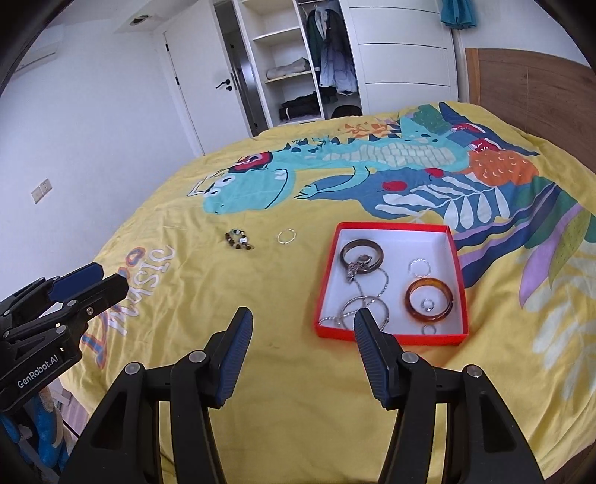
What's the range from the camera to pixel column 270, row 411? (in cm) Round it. Around 24 cm
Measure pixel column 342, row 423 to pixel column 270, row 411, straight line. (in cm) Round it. Around 9 cm
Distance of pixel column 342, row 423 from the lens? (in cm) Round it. Around 21 cm
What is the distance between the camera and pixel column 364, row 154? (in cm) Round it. Around 69 cm
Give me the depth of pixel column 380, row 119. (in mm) Around 961 mm
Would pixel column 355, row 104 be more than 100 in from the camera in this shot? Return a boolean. False
